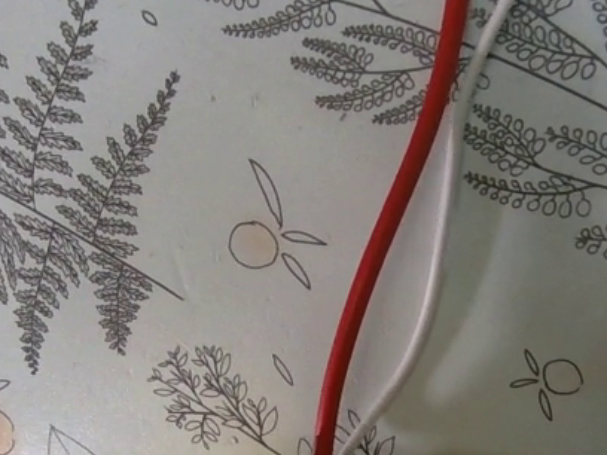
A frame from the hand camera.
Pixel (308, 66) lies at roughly 9.2cm from the camera.
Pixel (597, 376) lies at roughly 8.4cm from the camera.
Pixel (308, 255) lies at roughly 9.4cm from the camera.
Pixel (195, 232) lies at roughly 9.8cm from the camera.
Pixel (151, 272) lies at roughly 10.1cm from the camera.
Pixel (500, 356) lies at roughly 8.8cm from the camera.
